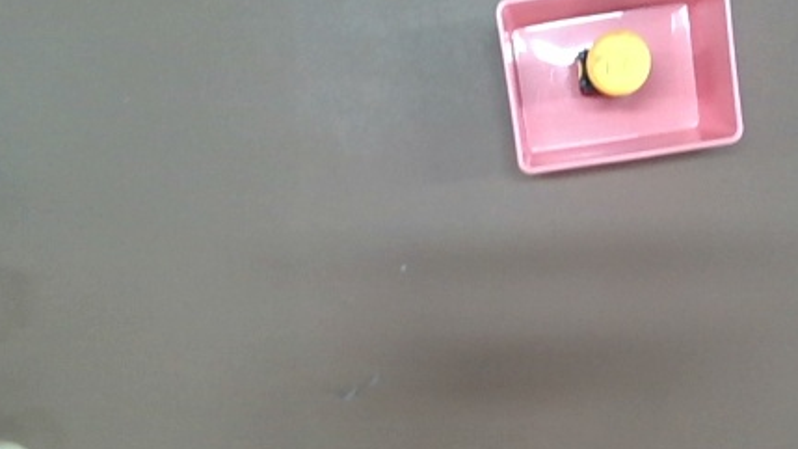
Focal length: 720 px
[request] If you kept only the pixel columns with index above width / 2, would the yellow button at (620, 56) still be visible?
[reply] yes
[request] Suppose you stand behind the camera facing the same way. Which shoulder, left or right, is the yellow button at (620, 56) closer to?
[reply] right
